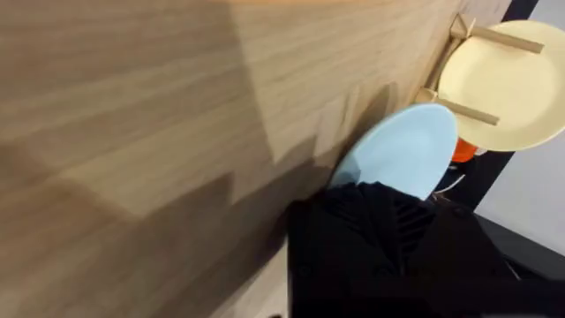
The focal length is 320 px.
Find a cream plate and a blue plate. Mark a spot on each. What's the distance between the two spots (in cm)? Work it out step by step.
Cream plate: pixel (511, 84), depth ≈ 28.7 cm
Blue plate: pixel (399, 151), depth ≈ 20.3 cm
Gap in the image plane ≈ 14.6 cm
Depth gap = 28.7 − 20.3 = 8.4 cm
Total distance = √(gap in the image plane² + depth gap²) = √(14.6² + 8.4²) = 16.8 cm
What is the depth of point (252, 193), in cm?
11.4
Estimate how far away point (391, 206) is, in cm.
16.5
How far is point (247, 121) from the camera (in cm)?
8.9
